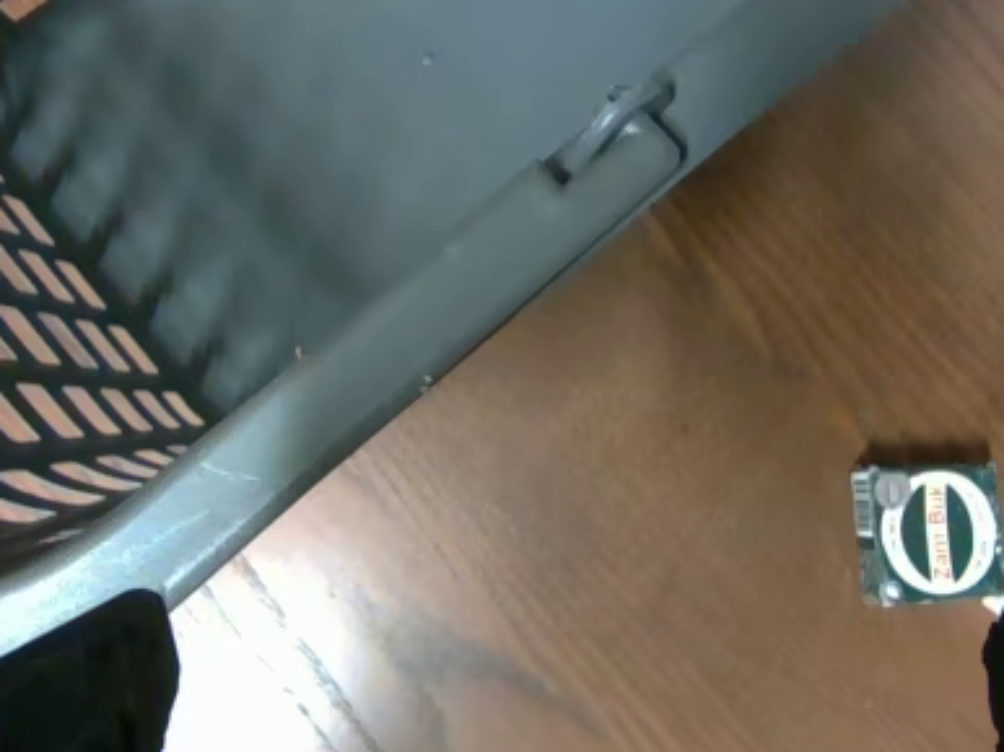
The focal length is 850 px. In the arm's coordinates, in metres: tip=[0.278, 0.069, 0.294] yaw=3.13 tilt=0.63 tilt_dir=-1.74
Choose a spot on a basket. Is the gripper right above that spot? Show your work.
Basket: at (387, 164)
Spot straight below the gripper: (493, 529)
Gap right in the image ≈ -0.052 m
Gap up in the image ≈ 0.158 m
Image right, in the arm's axes = (cos(yaw), sin(yaw)) = (cos(3.13), sin(3.13)) = (-1.000, 0.012)
Image up, in the arm's axes = (-sin(yaw), cos(yaw)) = (-0.012, -1.000)
Move = gap right · image right + gap up · image up = -0.052 · (-1.000, 0.012) + 0.158 · (-0.012, -1.000) = (0.050, -0.159) m
Goal = tip + move = (0.278, 0.069) + (0.050, -0.159) = (0.328, -0.090) m
Distance to move = √(0.050² + (-0.159)²) = 0.167 m
Lined up (within 0.02 m)? 0.167 ≥ 0.02, so no
